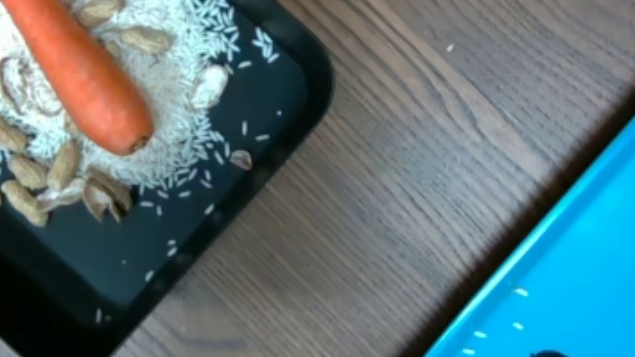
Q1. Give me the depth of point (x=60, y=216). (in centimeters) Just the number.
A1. 26.8

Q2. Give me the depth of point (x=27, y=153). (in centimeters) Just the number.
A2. 26.2

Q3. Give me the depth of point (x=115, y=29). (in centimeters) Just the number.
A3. 25.0

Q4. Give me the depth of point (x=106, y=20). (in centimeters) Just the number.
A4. 24.9

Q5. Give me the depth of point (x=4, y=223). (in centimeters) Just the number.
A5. 26.8

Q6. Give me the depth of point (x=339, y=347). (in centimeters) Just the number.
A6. 28.3

